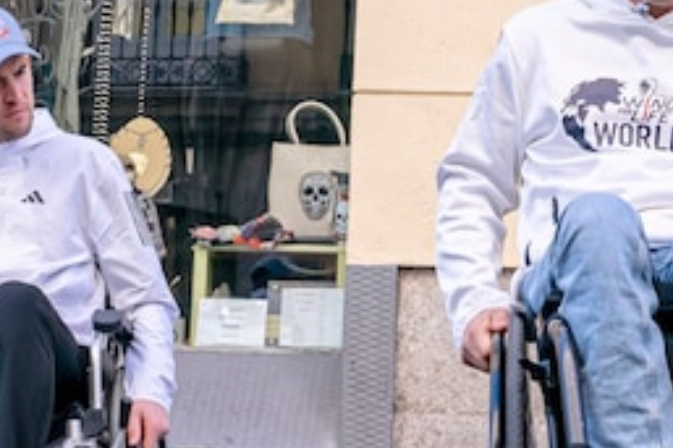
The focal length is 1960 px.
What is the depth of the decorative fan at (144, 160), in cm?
770.3
